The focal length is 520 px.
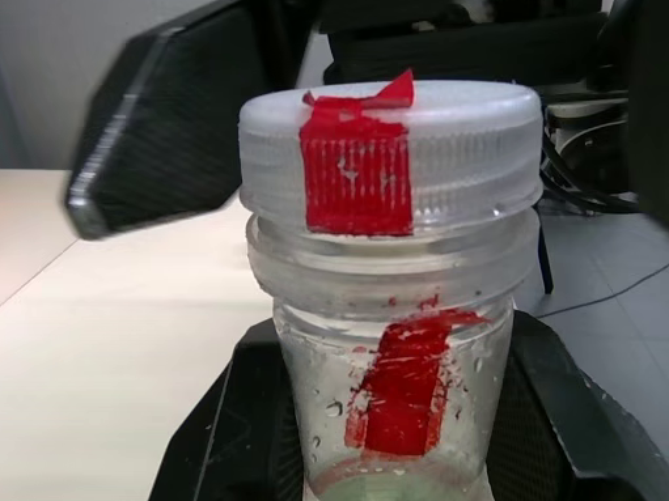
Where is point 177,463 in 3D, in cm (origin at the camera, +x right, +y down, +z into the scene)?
(-1.8, 2.4, 5.8)

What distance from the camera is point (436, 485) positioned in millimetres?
71

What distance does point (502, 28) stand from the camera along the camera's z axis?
0.096 meters

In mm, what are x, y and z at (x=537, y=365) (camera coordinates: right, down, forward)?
(26, 15, 65)

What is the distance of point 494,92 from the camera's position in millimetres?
59

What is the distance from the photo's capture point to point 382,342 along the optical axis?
0.197 ft

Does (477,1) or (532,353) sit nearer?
(532,353)

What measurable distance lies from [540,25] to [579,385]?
6.6cm

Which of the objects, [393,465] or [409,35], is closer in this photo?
[393,465]

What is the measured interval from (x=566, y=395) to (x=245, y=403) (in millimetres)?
38

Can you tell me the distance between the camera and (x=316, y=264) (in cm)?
5.9

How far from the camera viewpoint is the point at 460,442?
0.068m

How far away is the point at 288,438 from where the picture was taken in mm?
63

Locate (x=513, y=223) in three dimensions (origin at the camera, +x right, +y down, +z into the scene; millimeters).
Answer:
(20, -3, 59)

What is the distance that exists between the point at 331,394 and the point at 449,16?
71 millimetres

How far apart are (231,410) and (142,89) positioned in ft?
0.132

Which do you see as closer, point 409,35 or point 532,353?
point 532,353

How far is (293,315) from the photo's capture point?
0.064 metres

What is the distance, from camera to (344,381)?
0.063 metres

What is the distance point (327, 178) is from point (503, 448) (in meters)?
0.043
